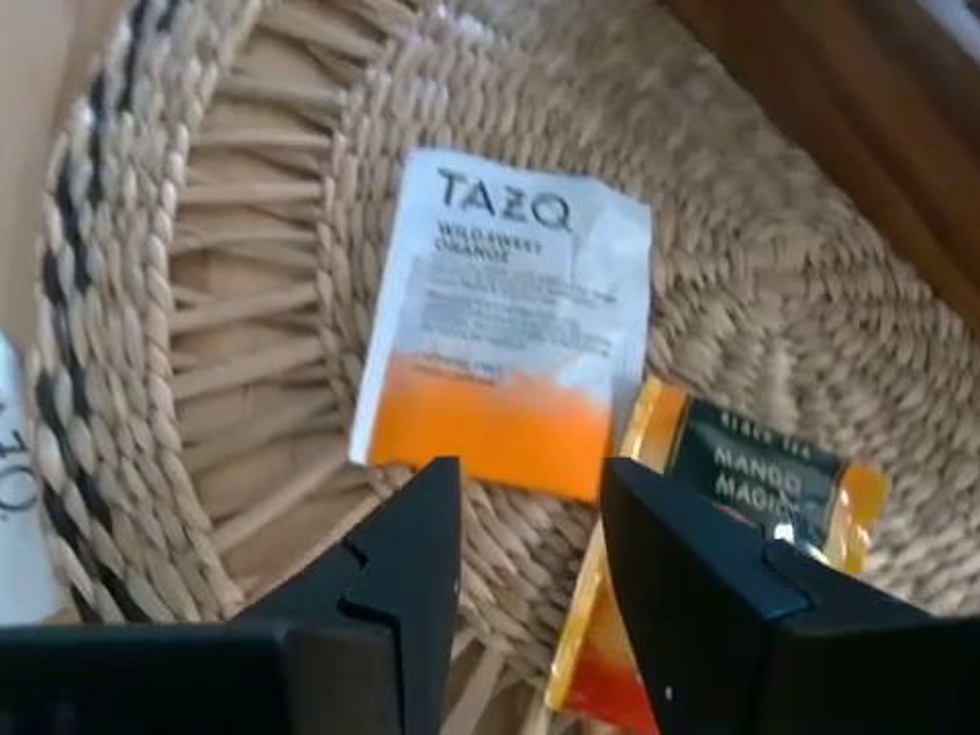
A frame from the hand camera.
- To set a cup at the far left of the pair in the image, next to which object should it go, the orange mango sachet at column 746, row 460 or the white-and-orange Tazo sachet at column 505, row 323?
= the white-and-orange Tazo sachet
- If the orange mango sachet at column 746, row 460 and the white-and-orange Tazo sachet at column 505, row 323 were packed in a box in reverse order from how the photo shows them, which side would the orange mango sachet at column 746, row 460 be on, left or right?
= left
